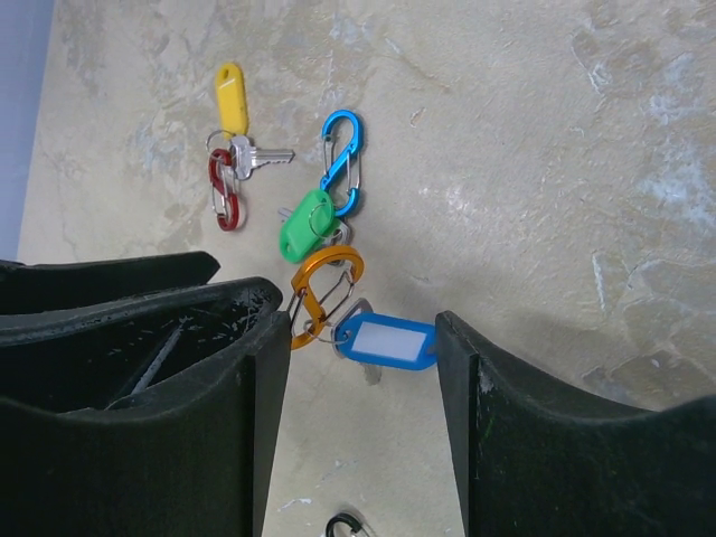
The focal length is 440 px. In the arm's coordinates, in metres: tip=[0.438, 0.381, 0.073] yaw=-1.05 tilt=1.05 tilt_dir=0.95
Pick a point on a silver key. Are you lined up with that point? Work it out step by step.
Silver key: pixel (250, 157)
Where the gripper would land if lowered vertically: (405, 315)
Offset right in the picture ≈ -0.114 m
Offset up in the picture ≈ 0.086 m
Picture right, in the arm's axes = (cos(yaw), sin(yaw)) = (cos(-1.05), sin(-1.05)) = (0.498, -0.867)
Picture up, in the arm's axes = (-sin(yaw), cos(yaw)) = (0.867, 0.498)
Move = offset right × picture right + offset up × picture up = -0.114 × (0.498, -0.867) + 0.086 × (0.867, 0.498) = (0.018, 0.142) m
New position = tip + move = (0.438, 0.381) + (0.018, 0.142) = (0.456, 0.523) m
Distance to move = √(0.018² + 0.142²) = 0.143 m
Lined up (within 0.02 m)? 0.143 ≥ 0.02, so no
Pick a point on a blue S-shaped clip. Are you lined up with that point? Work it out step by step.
Blue S-shaped clip: pixel (351, 151)
Where the gripper would land if lowered vertically: (405, 315)
Offset right in the picture ≈ -0.039 m
Offset up in the picture ≈ 0.075 m
Picture right, in the arm's axes = (cos(yaw), sin(yaw)) = (cos(-1.05), sin(-1.05)) = (0.498, -0.867)
Picture up, in the arm's axes = (-sin(yaw), cos(yaw)) = (0.867, 0.498)
Move = offset right × picture right + offset up × picture up = -0.039 × (0.498, -0.867) + 0.075 × (0.867, 0.498) = (0.046, 0.071) m
New position = tip + move = (0.438, 0.381) + (0.046, 0.071) = (0.484, 0.452) m
Distance to move = √(0.046² + 0.071²) = 0.085 m
Lined up (within 0.02 m)? 0.085 ≥ 0.02, so no
